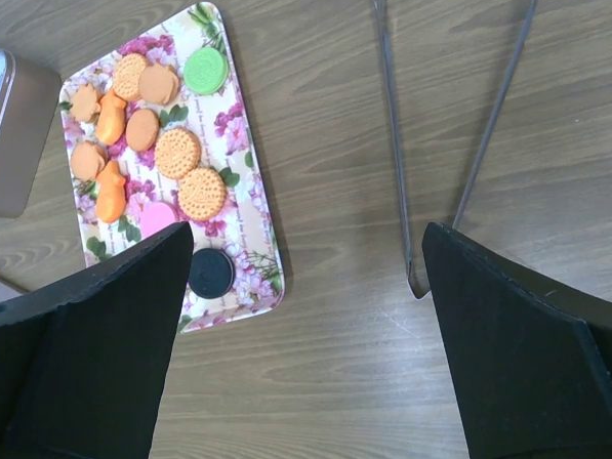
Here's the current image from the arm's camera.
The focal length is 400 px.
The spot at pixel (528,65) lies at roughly 32 centimetres from the camera.
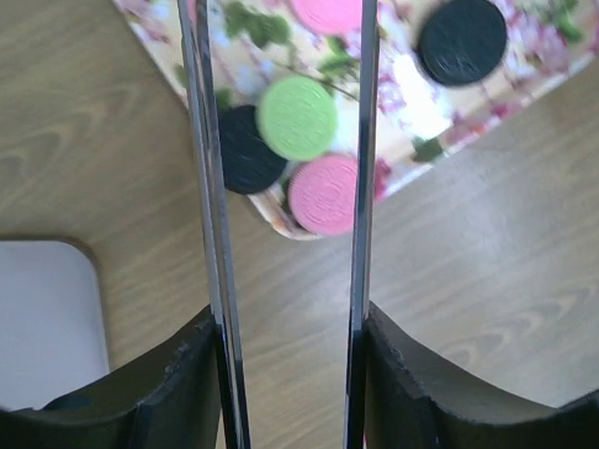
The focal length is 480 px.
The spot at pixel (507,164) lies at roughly 29 centimetres from the camera.
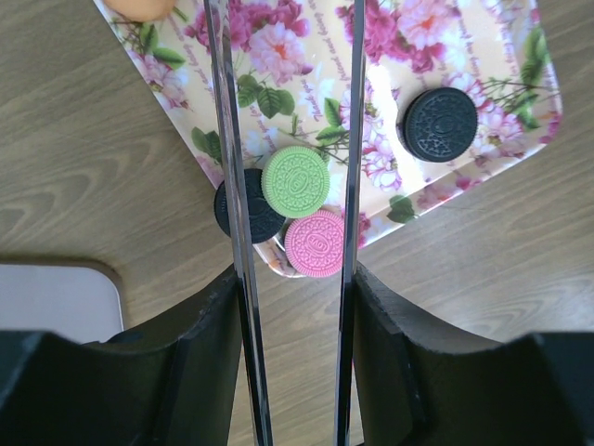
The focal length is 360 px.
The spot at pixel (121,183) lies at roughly 23 centimetres from the camera.
